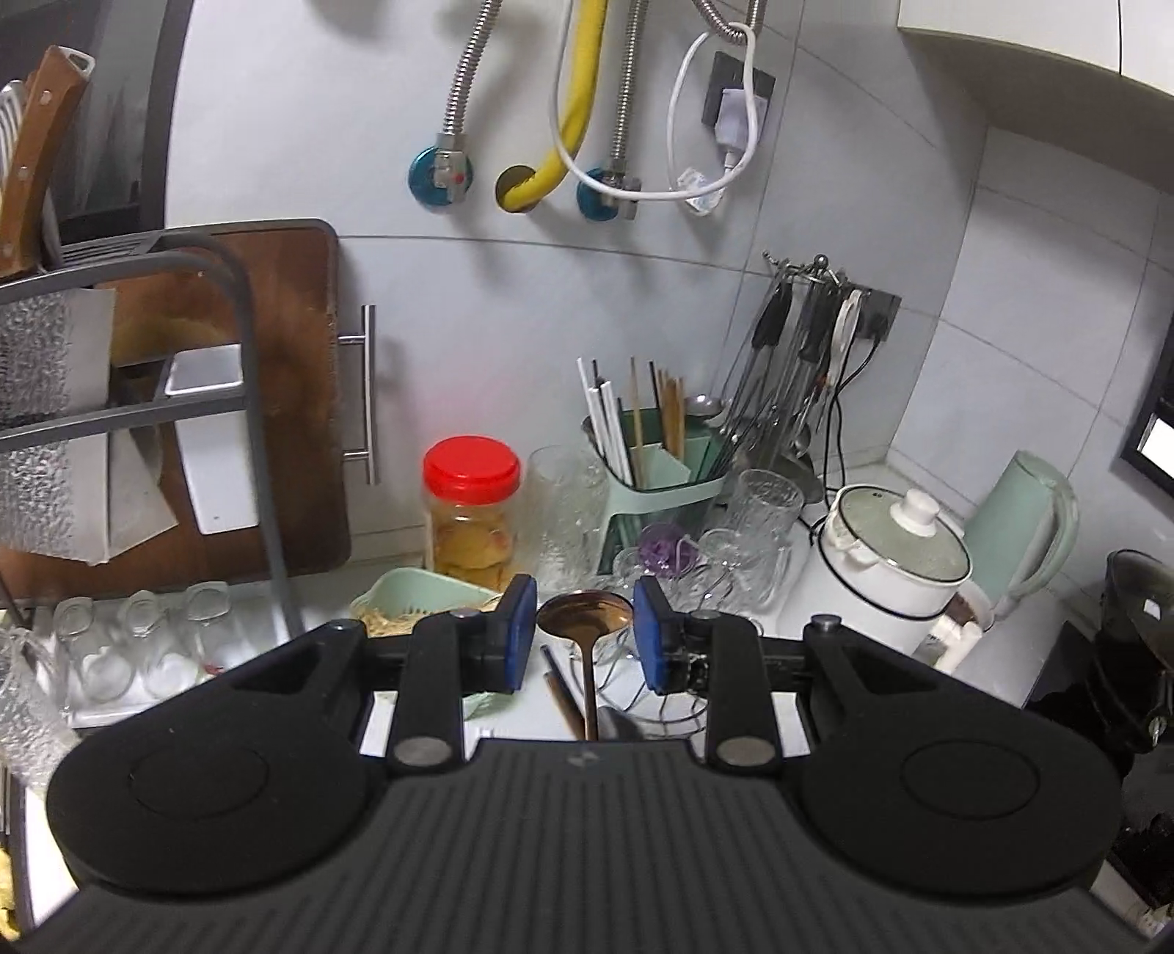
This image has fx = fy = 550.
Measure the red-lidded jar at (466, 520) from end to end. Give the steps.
True size ≈ 13.9 cm
Opposite edges: (461, 579), (475, 435)
Size in pixels = √((475 − 461)² + (579 − 435)²) = 145 px
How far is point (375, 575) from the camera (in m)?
0.561
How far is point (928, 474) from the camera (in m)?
1.022
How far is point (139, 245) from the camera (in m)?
0.212
